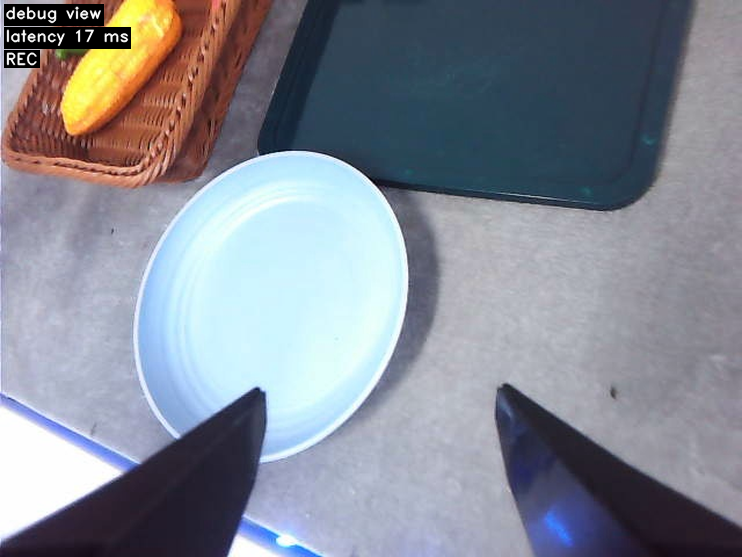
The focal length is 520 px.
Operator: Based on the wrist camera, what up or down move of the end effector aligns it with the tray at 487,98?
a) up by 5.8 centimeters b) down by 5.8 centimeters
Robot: a
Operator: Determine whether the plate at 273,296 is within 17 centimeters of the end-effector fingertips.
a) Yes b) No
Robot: b
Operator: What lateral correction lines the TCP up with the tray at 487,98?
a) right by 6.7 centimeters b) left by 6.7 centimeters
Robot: a
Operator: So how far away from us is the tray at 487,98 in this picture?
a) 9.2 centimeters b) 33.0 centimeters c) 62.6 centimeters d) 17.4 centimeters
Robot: b
